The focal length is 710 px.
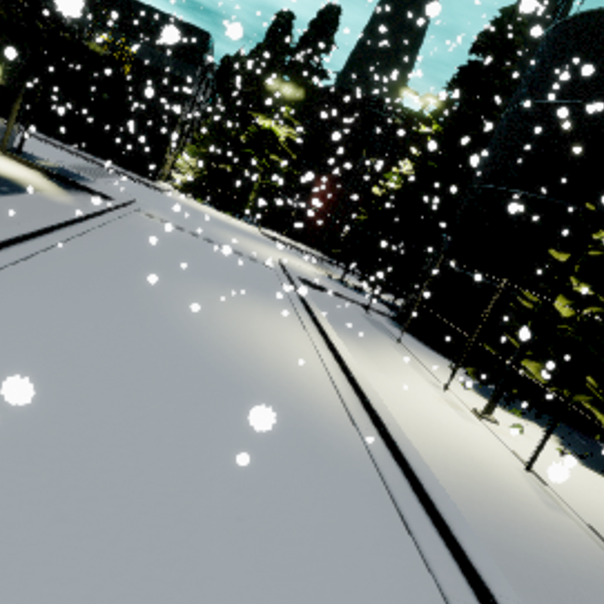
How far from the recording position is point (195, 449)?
26.1 feet

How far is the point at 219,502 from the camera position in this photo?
689cm

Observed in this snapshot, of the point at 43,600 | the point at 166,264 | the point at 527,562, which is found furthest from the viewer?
the point at 166,264

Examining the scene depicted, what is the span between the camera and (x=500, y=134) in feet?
96.3

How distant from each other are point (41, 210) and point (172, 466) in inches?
632

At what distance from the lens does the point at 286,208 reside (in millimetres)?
60596

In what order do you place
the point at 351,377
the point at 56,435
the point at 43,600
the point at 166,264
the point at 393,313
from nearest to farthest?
the point at 43,600, the point at 56,435, the point at 351,377, the point at 166,264, the point at 393,313

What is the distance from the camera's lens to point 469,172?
5807cm

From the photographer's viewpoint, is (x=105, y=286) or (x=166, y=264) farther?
(x=166, y=264)

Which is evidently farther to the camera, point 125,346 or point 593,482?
point 593,482

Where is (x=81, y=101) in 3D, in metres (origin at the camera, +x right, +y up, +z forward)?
(-16.20, 14.34, 51.72)

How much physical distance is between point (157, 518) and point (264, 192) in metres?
51.6

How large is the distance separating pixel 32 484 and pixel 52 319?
5.10m

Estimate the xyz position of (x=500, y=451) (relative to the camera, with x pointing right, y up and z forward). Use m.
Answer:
(3.88, -3.07, 14.78)

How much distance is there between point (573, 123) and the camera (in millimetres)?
25202

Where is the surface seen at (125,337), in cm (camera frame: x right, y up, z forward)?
(-285, -59, 1112)

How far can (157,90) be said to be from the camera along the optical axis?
52.2 m

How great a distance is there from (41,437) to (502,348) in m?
20.2

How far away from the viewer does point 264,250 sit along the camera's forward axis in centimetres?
3934

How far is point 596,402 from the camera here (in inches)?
766

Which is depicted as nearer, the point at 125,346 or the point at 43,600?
the point at 43,600

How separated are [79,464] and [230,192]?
51964 mm

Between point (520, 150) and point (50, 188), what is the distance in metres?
16.8
